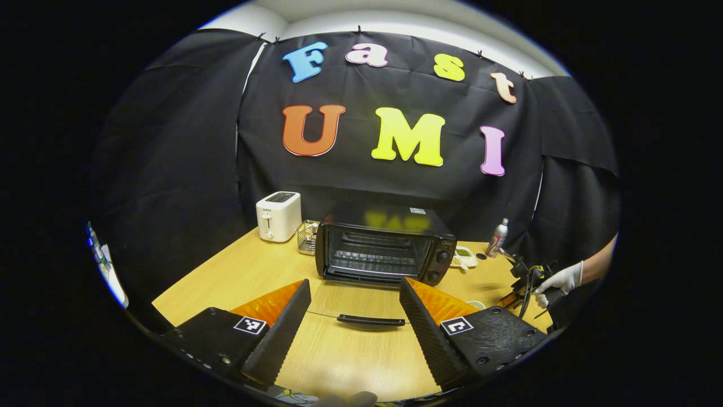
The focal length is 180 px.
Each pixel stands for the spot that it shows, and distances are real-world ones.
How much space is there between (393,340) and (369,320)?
0.07 metres

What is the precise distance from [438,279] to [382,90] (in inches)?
34.28

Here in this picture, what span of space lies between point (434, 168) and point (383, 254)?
506 mm

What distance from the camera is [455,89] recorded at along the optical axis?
2.041ft

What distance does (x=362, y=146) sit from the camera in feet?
2.46

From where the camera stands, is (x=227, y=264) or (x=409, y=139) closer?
(x=227, y=264)

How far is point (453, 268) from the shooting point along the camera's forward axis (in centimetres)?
50.4

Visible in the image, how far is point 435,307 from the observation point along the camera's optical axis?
0.09 m

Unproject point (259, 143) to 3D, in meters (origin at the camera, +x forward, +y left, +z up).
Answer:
(0.740, 0.497, 0.366)

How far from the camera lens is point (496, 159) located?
26.91 inches

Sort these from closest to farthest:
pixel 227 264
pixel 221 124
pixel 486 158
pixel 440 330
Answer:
pixel 440 330
pixel 227 264
pixel 221 124
pixel 486 158

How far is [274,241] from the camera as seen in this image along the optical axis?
0.58 meters

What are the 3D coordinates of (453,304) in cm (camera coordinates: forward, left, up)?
(9.0, -6.1, -7.1)

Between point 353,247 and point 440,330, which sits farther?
point 353,247

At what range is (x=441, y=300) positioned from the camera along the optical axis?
0.10 m

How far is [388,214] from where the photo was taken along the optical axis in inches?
18.67

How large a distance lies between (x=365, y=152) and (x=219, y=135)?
0.70m

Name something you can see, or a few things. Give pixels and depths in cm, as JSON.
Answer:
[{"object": "door handle", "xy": [370, 320], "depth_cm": 29.0}]
